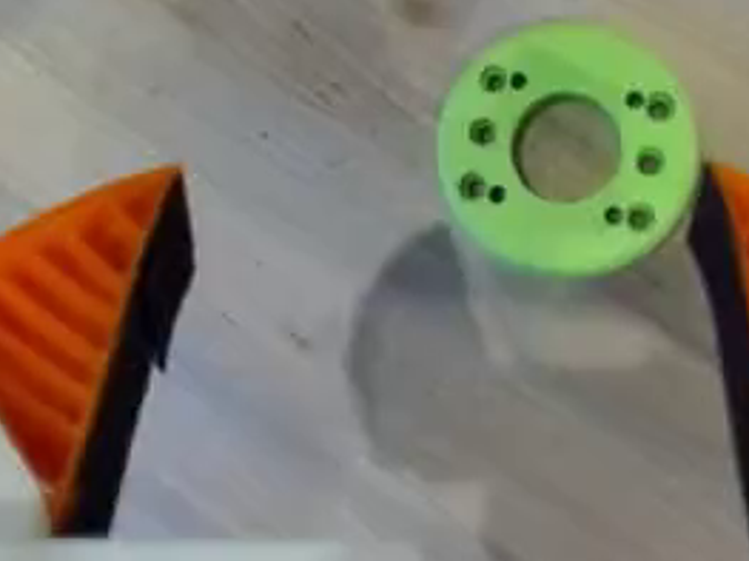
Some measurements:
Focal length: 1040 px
Judging by the image, how wide do you think the lime-green disc is, in millimetres?
=> 88
